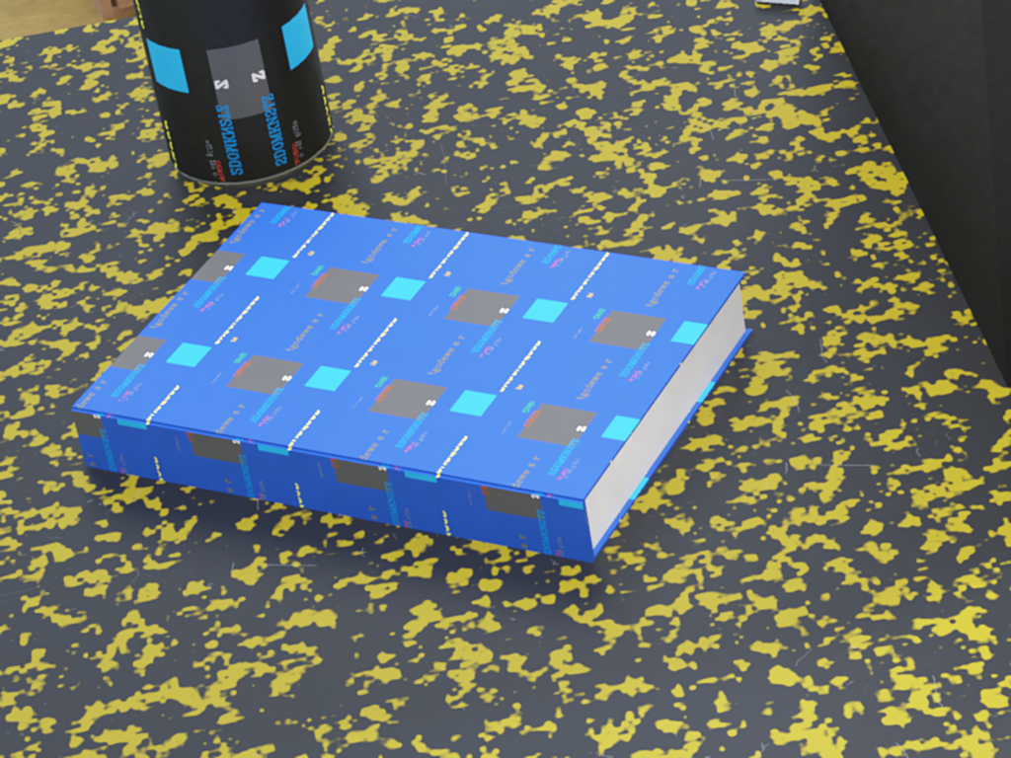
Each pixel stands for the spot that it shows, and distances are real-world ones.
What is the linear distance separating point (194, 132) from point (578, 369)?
239 mm

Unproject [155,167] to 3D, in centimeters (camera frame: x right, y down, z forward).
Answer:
(-13.9, -8.4, 129.8)

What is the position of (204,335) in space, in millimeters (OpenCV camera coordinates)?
(-106, -15, 1146)

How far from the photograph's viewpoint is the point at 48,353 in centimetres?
119.7

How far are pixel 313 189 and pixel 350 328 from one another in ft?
0.468

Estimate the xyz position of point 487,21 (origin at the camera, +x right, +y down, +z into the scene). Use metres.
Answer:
(-0.008, -0.149, 1.357)

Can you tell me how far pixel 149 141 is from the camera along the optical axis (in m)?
1.315

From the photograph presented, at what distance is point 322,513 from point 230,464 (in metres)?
0.036

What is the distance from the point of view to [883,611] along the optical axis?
39.69 inches

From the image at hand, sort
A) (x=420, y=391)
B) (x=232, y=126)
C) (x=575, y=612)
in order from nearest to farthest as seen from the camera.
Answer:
(x=575, y=612)
(x=420, y=391)
(x=232, y=126)

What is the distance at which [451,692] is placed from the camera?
39.62 inches

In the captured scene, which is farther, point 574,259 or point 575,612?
point 574,259

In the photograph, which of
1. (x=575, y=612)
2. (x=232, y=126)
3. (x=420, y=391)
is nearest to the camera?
(x=575, y=612)

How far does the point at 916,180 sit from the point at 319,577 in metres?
0.281

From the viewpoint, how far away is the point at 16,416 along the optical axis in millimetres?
1167

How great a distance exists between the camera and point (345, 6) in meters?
1.386

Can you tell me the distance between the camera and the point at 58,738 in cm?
101.6

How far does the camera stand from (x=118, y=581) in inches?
42.41

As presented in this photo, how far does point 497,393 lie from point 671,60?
0.264m

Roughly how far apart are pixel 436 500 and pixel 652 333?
100mm

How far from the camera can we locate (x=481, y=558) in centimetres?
105.9
